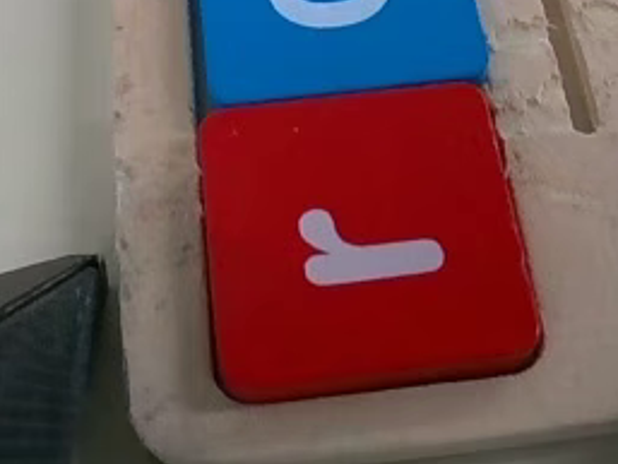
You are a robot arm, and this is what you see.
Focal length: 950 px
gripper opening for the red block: 29 millimetres.
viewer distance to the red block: 90 millimetres.
